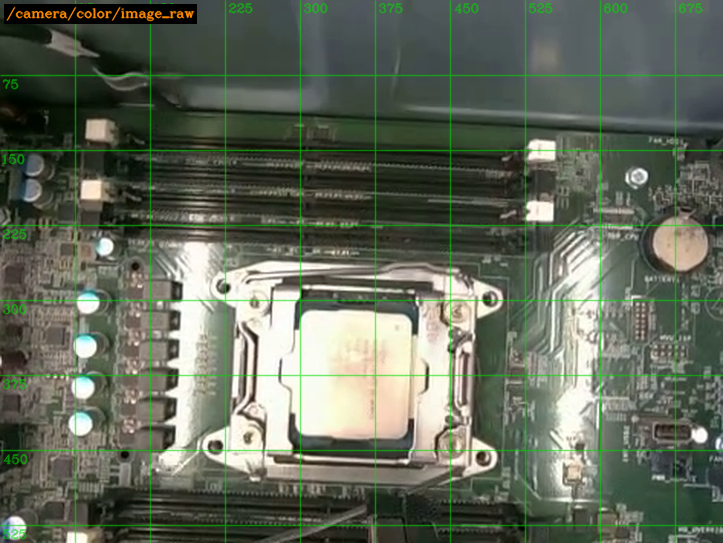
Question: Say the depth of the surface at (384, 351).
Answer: roughly 20.8 centimetres

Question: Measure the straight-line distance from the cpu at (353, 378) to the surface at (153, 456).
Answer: roughly 7.7 centimetres

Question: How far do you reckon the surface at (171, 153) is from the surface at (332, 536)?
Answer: roughly 14.7 centimetres

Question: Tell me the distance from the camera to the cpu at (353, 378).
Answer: roughly 20.7 centimetres

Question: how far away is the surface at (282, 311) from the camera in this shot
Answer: roughly 21.0 centimetres

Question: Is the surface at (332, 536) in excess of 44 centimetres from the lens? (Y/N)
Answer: N

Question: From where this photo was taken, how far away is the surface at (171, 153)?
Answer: roughly 21.9 centimetres

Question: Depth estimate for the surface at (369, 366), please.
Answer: roughly 20.8 centimetres

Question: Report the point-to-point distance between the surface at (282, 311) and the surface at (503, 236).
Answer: roughly 8.3 centimetres

